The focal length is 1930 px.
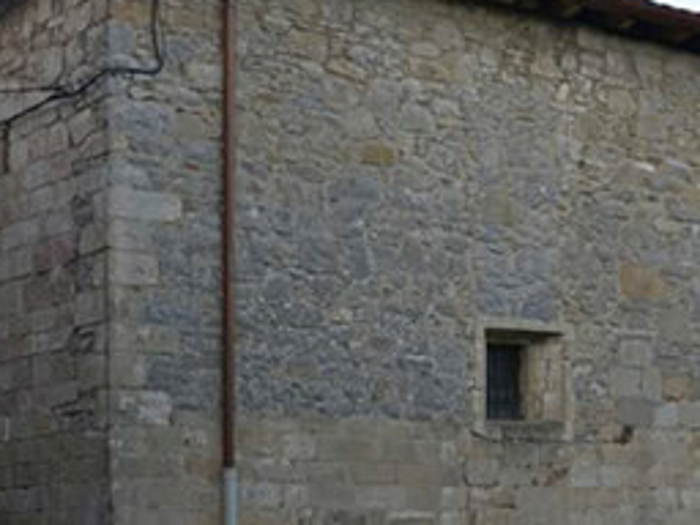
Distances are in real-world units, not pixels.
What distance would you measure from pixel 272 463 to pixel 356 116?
8.82 ft

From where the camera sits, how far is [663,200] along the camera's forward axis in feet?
53.6

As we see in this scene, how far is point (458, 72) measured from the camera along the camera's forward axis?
15.2 m

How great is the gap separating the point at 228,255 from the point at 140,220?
0.67 m

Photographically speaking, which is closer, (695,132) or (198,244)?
(198,244)

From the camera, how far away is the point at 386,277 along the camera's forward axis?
14607 mm

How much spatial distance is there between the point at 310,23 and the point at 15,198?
8.53 ft

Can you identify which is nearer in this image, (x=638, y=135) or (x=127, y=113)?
(x=127, y=113)

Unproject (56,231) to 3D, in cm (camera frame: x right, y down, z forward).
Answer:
(-207, -23, 1425)

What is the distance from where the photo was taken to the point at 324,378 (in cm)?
1417

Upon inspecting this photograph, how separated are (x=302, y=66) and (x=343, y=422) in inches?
103

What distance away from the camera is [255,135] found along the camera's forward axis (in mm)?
14108

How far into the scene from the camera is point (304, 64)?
47.1 ft

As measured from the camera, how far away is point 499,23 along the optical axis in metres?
15.4

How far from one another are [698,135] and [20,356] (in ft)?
19.8

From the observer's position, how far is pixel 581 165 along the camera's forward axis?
15849 millimetres

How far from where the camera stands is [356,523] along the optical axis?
14181 mm

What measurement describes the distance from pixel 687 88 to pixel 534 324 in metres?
2.74

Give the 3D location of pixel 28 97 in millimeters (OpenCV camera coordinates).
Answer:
(-2355, -1230, 14857)

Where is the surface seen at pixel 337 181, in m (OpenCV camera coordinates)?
(-0.08, -0.60, 14.43)
